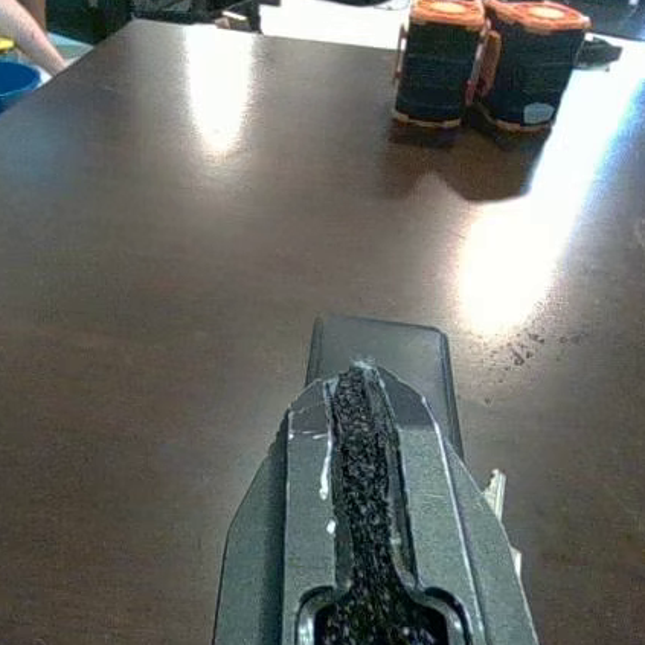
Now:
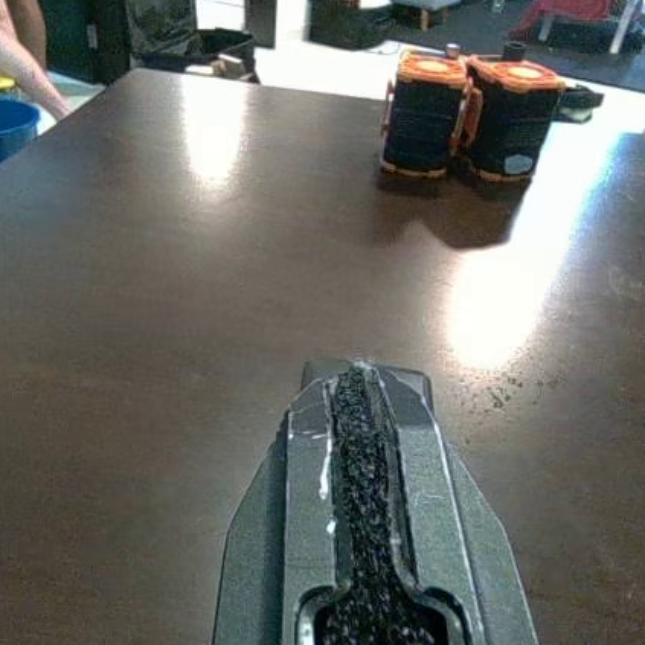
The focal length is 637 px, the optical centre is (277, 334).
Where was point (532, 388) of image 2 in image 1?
[555, 344]
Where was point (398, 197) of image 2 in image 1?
[411, 149]
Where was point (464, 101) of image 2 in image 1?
[481, 45]
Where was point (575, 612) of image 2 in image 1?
[603, 576]
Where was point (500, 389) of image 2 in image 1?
[521, 346]
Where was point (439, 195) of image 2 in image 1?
[455, 147]
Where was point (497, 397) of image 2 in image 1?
[518, 353]
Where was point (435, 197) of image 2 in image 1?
[450, 148]
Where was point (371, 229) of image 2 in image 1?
[383, 182]
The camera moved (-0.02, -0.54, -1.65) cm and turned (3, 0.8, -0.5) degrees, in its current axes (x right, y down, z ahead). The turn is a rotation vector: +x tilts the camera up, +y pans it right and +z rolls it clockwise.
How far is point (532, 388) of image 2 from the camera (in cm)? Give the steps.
In image 1: (555, 344)
Lens distortion: small
With the camera's turn undone = (555, 344) rotated by (-3, -0.8, 0.5) degrees = (545, 380)
Parallax in x = 545 - 532 = 13 px
Pixels from centre = 545 - 277 = 268 px
Depth = (focal length * move right - pixels from centre * move ahead) / parallax = (637 * (-0.02) - 268 * (-1.65)) / 13 = (-12.74 - (-442.2)) / 13 = 429.46 / 13 = 33.0 cm
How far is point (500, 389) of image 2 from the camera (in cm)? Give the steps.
In image 1: (521, 346)
Lens distortion: small
With the camera's turn undone = (521, 346) rotated by (-3, -0.8, 0.5) degrees = (511, 381)
Parallax in x = 511 - 500 = 11 px
Pixels from centre = 511 - 277 = 234 px
Depth = (focal length * move right - pixels from centre * move ahead) / parallax = (637 * (-0.02) - 234 * (-1.65)) / 11 = (-12.74 - (-386.1)) / 11 = 373.36 / 11 = 33.9 cm
